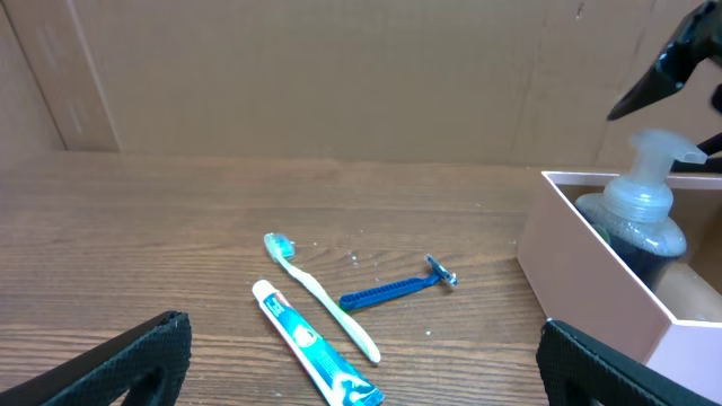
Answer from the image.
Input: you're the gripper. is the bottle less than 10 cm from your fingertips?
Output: no
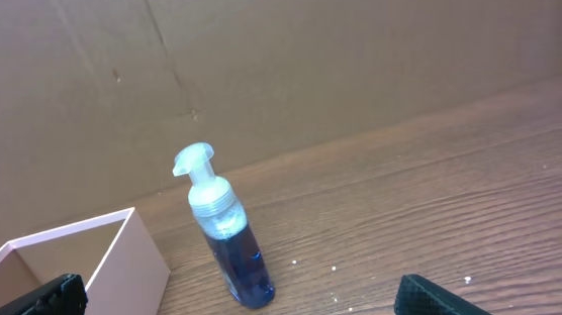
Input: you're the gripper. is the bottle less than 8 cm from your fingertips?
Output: no
